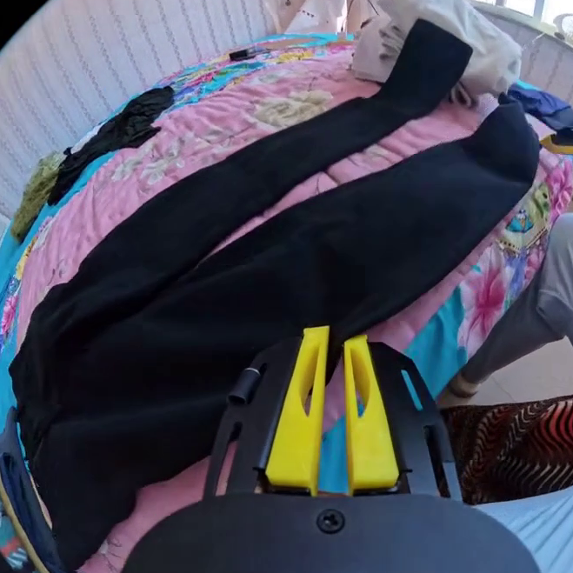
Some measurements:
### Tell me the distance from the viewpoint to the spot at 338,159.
I'd estimate 307 mm.

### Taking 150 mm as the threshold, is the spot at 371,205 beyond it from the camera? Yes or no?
yes

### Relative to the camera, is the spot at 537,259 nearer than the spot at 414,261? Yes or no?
no

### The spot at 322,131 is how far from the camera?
I'd say 343 mm.

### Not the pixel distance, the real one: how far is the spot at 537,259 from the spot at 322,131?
~386 mm

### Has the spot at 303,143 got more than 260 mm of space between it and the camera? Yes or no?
yes

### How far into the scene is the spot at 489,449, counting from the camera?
Around 228 mm.

